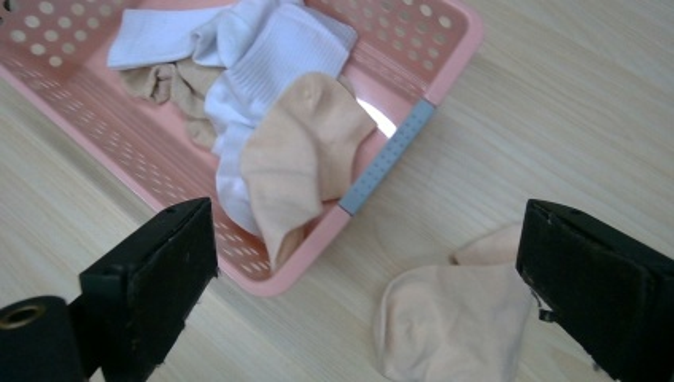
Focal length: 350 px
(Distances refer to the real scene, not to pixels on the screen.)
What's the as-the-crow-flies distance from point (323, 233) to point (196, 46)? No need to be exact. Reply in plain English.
Best guess: 185mm.
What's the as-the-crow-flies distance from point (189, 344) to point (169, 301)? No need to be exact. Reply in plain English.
Best guess: 220mm.
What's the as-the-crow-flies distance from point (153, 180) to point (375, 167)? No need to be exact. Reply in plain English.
Best guess: 148mm.
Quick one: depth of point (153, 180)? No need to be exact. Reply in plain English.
Approximately 228mm.
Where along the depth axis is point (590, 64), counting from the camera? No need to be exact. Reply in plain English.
The camera is 284mm from point (590, 64).
